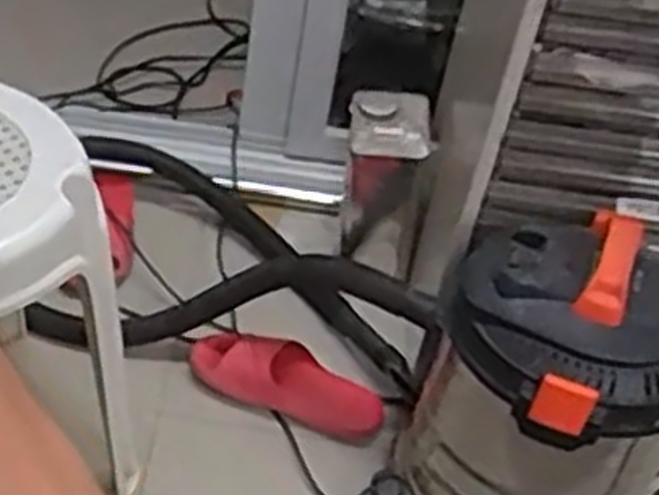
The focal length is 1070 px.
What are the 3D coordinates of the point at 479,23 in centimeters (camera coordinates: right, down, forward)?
(20.7, -31.5, 161.7)

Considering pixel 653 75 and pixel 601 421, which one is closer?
pixel 601 421

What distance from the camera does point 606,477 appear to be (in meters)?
1.054

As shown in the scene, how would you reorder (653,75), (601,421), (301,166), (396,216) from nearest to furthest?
(601,421) → (653,75) → (396,216) → (301,166)

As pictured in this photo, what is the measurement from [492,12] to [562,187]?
0.431 meters

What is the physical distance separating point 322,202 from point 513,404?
70.4 centimetres

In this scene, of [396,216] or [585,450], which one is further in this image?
[396,216]

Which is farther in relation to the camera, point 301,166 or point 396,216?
point 301,166

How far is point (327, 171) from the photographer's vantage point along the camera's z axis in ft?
5.484

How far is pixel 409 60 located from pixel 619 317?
0.761 meters

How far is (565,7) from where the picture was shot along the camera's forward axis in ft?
3.670

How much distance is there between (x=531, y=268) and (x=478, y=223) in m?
0.184

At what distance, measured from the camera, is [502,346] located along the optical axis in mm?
1060

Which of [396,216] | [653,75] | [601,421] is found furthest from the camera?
[396,216]

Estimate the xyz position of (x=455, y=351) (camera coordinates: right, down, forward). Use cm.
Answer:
(12.4, 10.5, 109.4)

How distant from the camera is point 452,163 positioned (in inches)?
62.36

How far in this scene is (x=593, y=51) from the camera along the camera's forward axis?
113.1cm

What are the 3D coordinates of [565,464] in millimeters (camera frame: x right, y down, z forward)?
(220, 206, 1032)

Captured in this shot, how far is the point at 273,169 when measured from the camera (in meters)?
1.730

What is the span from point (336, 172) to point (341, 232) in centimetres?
10.2

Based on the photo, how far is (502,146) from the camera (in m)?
1.208

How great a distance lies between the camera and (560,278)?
1077mm

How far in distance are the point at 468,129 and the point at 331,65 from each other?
247 millimetres
